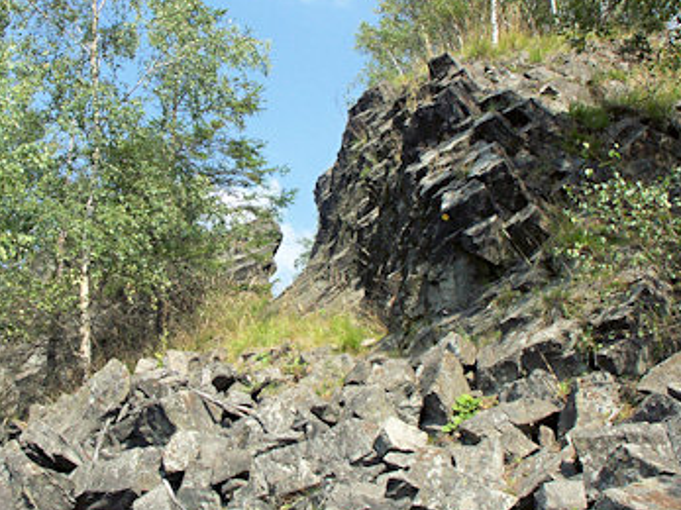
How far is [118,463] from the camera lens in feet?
30.0

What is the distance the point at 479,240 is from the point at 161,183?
1012cm

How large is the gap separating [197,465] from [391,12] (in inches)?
818

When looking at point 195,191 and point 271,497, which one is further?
point 195,191

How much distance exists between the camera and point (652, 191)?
8858 millimetres

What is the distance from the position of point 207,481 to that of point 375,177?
9905mm

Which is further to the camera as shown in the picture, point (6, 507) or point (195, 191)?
point (195, 191)

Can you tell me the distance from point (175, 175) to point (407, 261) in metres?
8.99

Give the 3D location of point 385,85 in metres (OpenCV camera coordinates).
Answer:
(1.19, -4.56, 19.32)

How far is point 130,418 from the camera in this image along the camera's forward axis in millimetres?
10831

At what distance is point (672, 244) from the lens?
30.0ft

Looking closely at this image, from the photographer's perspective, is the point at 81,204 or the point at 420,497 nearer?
the point at 420,497

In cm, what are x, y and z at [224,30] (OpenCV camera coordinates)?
(-338, -655, 2058)

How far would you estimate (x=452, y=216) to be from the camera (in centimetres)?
1269

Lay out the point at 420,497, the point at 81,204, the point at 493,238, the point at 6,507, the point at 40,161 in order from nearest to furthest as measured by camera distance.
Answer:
1. the point at 420,497
2. the point at 6,507
3. the point at 493,238
4. the point at 40,161
5. the point at 81,204

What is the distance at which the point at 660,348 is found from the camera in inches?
331

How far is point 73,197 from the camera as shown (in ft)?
60.0

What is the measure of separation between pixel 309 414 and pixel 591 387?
394cm

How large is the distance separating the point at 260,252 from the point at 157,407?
1323cm

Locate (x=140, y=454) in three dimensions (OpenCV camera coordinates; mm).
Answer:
(-2598, 2572, 9288)

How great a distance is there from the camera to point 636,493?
5.20m

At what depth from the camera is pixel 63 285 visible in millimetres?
17639

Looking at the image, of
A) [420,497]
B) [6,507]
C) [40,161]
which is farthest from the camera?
[40,161]
